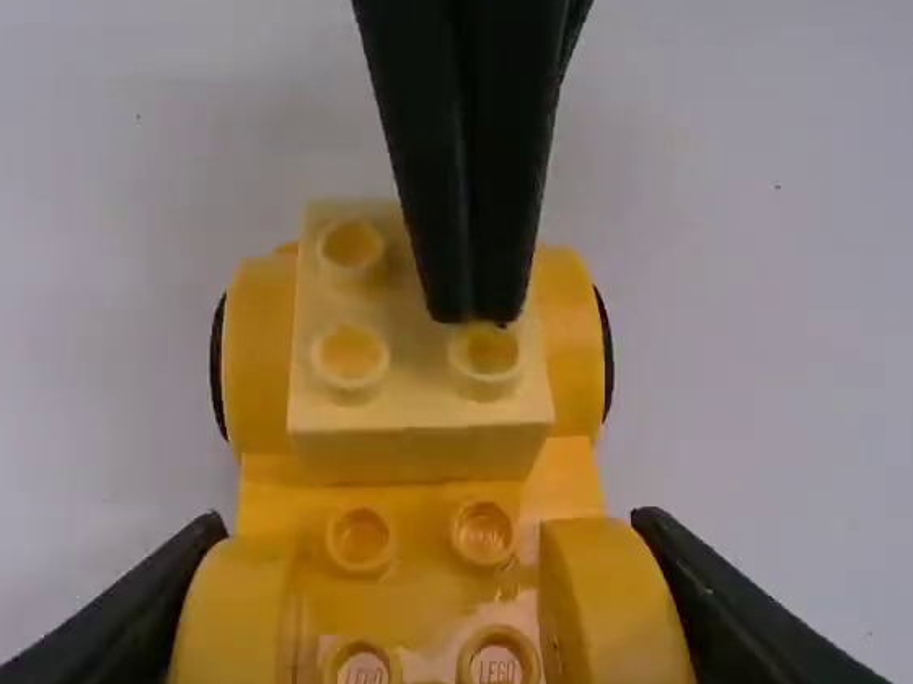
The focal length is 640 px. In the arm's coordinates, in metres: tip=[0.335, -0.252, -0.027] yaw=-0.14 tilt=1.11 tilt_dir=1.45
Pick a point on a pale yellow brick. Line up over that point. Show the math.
Pale yellow brick: pixel (426, 447)
Where the gripper would land: (432, 546)
Offset right in the image ≈ 0.000 m
Offset up in the image ≈ 0.006 m
Image right, in the arm's axes = (cos(yaw), sin(yaw)) = (cos(-0.14), sin(-0.14)) = (0.990, -0.140)
Image up, in the arm's axes = (-sin(yaw), cos(yaw)) = (0.140, 0.990)
Move = offset right × image right + offset up × image up = 0.000 × (0.990, -0.140) + 0.006 × (0.140, 0.990) = (0.001, 0.006) m
Target = tip + move = (0.335, -0.252) + (0.001, 0.006) = (0.336, -0.246) m
Length of the move = √(0.001² + 0.006²) = 0.006 m
Lined up before moving (within 0.02 m)? 0.006 < 0.02, so yes
